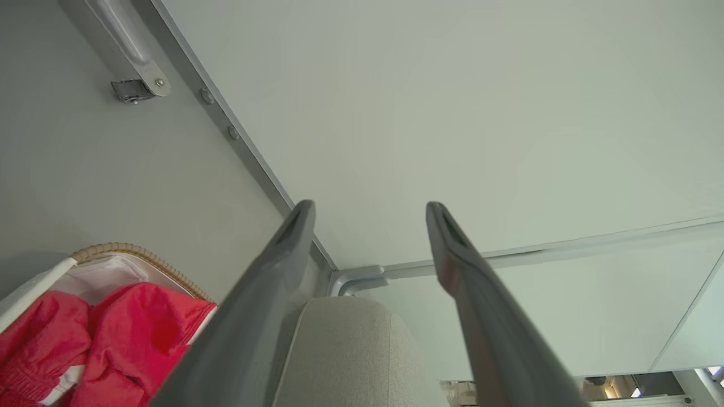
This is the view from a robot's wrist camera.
Figure out the depth difference between the point at (415,191) and the closer clothing @ (112,334)
Measure in m. Tell me briefly.
Answer:
0.444 metres, approximately.
how far away is the point at (453,90) from the camera in this shot
Measure in m. Tell me briefly.
Answer:
About 0.545 metres from the camera.
in the picture how much farther away the point at (584,346) is than the point at (591,265)
Measure in m. Tell me briefly.
Answer:
0.311 metres, approximately.
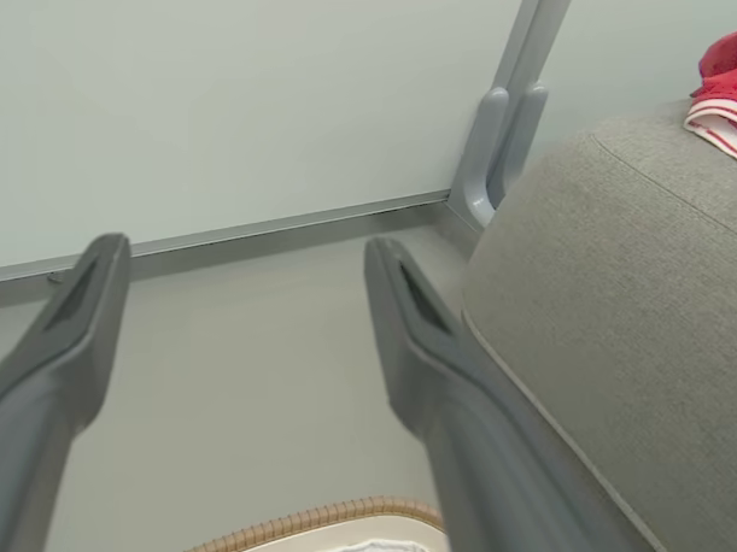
Figure out the depth difference between the point at (145,148) and the closer point at (410,389)
Measure in m. Tell me briefly.
Answer:
0.496 metres, approximately.
how far away is the point at (259,187) from the camera in this shot
Measure in m. Tell me briefly.
Answer:
About 0.710 metres from the camera.
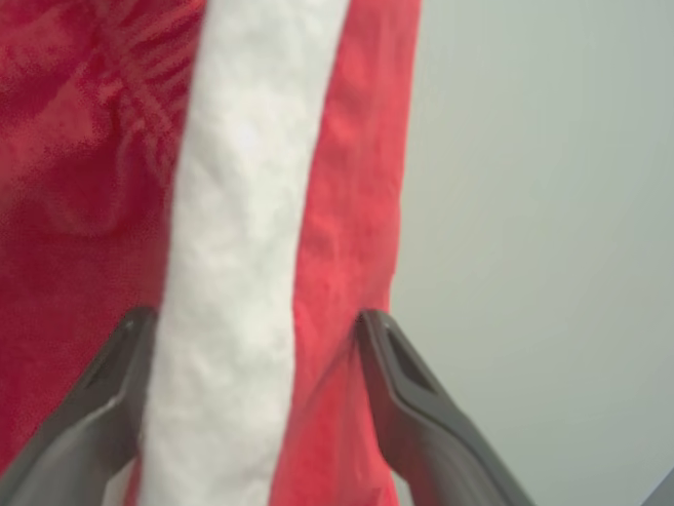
Figure out the depth difference between the point at (501,204) and the closer point at (281,96)
Measure in m. Tell me briefly.
Answer:
0.470 metres, approximately.
how far away is the striped garment @ (15,168) from the camera in this shot
Measure in m. Tell me briefly.
Answer:
About 0.090 metres from the camera.
